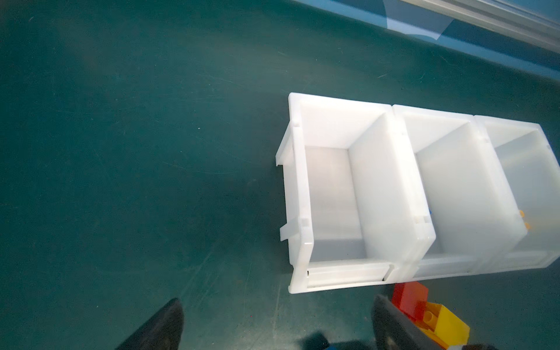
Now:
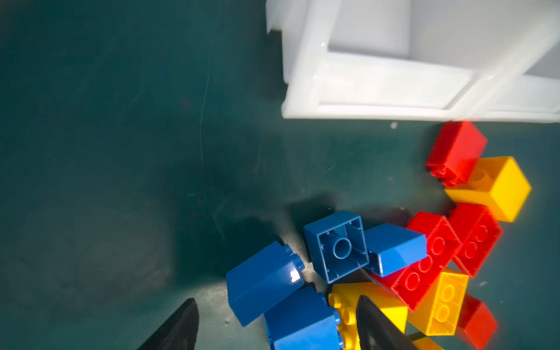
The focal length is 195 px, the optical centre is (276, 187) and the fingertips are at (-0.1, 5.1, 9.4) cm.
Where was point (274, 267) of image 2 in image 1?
out of view
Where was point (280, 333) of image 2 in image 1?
out of view
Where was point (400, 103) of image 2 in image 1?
[353, 281]
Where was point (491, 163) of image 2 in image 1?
[433, 307]
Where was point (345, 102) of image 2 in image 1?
[321, 285]
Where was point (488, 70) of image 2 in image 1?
[396, 263]
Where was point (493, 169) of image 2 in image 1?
[435, 312]
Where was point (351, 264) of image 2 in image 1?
out of view
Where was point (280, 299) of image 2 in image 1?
out of view
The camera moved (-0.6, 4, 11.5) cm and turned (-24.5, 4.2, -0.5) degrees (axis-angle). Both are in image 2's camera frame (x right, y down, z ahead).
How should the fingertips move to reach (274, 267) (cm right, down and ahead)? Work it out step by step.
Match in image 1: out of view, so can't triangulate
Estimated depth ≈ 10.5 cm
Right of the camera ≈ -0.1 cm
Down from the camera ≈ 4.0 cm
Offset = (right, down, depth) − fingertips = (-0.1, 4.0, 10.5) − (-0.1, 5.1, 9.4) = (0.0, -1.1, 1.1) cm
Between the fingers? maybe
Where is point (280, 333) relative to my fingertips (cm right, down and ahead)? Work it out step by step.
Match in image 1: out of view, so can't triangulate
Estimated depth ≈ 10.6 cm
Right of the camera ≈ 0.2 cm
Down from the camera ≈ 7.4 cm
Offset = (right, down, depth) − fingertips = (0.2, 7.4, 10.6) − (-0.1, 5.1, 9.4) = (0.3, 2.3, 1.2) cm
Between the fingers? no
